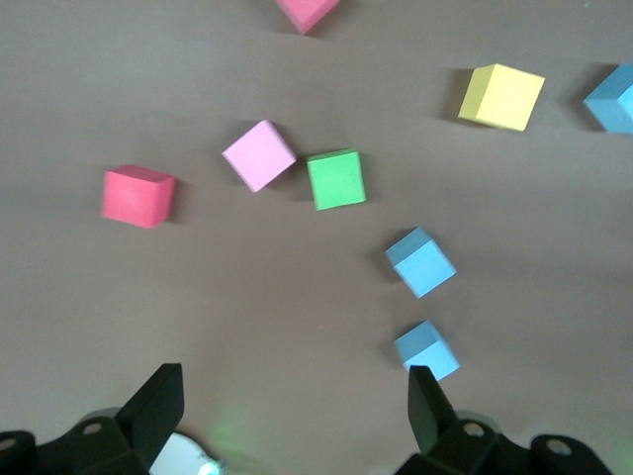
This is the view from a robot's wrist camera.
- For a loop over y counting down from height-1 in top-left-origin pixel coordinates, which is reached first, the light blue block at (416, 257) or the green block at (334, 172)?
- The light blue block
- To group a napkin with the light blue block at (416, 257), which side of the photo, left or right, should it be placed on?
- Right
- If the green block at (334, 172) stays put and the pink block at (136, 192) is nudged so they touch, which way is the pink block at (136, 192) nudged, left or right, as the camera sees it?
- Right
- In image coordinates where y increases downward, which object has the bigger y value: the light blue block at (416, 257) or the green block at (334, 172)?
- The light blue block
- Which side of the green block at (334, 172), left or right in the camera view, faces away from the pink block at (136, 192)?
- Right
